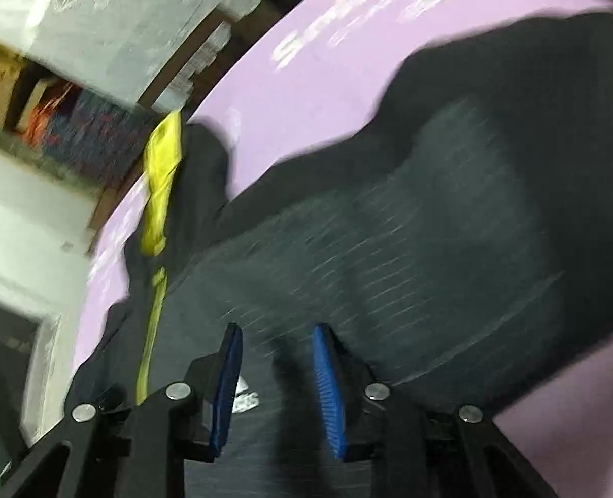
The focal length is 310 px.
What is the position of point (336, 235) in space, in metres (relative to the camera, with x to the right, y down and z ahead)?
(0.013, -0.006, 0.130)

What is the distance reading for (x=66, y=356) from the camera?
3.273ft

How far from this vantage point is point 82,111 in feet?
3.28

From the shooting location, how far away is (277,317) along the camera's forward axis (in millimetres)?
139

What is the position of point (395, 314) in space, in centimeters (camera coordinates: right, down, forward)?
(3.1, 2.2, 10.3)

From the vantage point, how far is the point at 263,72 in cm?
32.3

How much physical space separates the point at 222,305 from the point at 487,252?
0.439 feet

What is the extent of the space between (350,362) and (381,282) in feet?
0.11

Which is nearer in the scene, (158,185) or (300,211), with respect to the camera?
(300,211)

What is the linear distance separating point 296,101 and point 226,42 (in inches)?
26.73

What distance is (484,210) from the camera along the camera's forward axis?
0.299ft

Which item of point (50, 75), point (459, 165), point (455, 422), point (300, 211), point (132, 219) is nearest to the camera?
point (455, 422)

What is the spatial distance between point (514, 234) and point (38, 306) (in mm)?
1556

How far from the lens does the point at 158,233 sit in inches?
10.82

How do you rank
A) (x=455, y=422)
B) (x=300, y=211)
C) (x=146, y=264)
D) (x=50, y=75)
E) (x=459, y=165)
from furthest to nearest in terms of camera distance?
1. (x=50, y=75)
2. (x=146, y=264)
3. (x=300, y=211)
4. (x=459, y=165)
5. (x=455, y=422)

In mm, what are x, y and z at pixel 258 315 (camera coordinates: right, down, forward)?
(-23, 32, 147)

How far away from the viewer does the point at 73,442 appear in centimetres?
4.6

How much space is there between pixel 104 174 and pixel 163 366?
4.895 feet

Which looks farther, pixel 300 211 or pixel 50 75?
pixel 50 75

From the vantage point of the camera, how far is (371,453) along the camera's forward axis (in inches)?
2.58

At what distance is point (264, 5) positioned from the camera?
0.73m

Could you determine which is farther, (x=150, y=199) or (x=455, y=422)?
(x=150, y=199)

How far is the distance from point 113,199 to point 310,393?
1.62m
